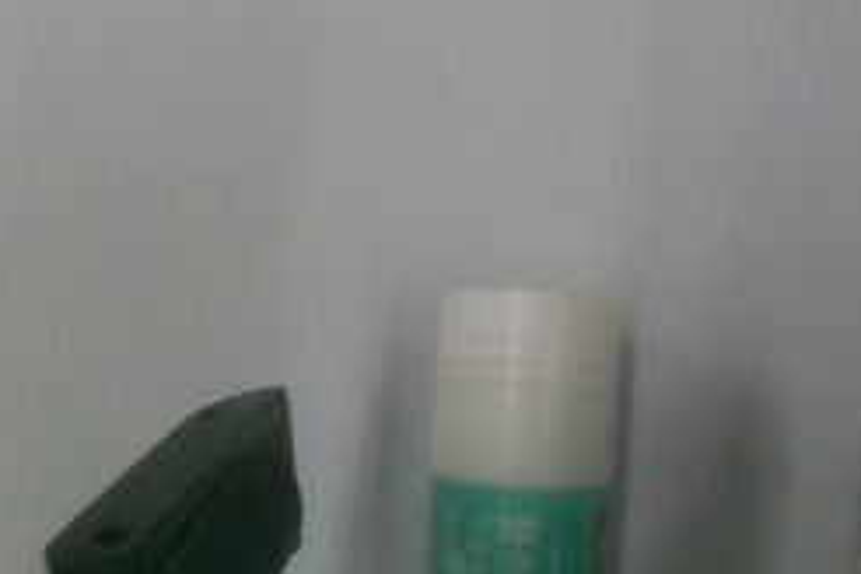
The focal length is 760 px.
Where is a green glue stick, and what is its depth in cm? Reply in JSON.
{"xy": [530, 341], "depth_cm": 10.3}
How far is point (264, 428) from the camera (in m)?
0.088
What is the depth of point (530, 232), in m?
0.126
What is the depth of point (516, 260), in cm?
12.6
